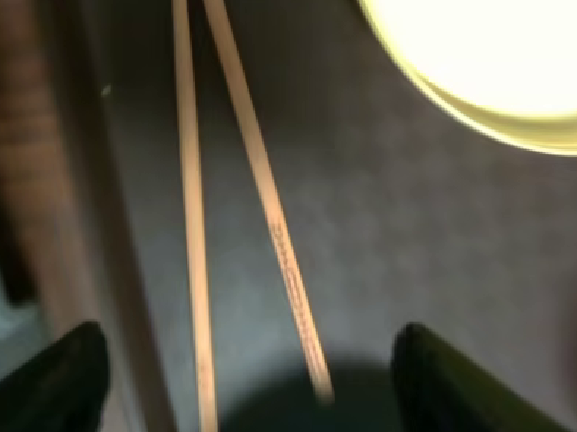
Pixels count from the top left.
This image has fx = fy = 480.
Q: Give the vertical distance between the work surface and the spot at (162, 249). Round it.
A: Around 0 cm
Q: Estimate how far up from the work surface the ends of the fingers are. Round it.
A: Around 9 cm
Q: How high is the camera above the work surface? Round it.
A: Around 18 cm
